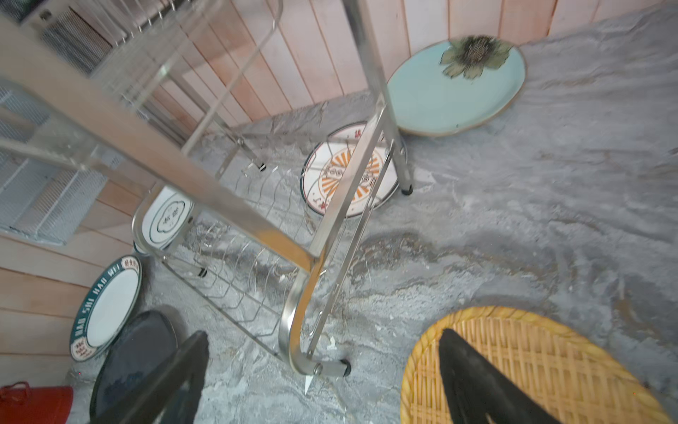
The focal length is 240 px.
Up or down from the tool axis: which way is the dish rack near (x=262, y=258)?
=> down
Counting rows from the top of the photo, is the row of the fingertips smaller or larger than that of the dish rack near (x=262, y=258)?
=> larger
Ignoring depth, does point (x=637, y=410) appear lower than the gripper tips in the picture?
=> yes
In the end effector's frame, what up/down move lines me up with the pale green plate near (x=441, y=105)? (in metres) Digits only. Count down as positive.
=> -0.055
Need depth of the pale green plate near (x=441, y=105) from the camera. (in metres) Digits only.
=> 0.380
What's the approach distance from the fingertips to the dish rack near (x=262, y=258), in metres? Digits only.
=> 0.262
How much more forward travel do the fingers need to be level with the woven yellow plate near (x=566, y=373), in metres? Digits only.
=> 0.051
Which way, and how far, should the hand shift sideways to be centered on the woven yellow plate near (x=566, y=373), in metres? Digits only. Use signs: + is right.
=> 0.199
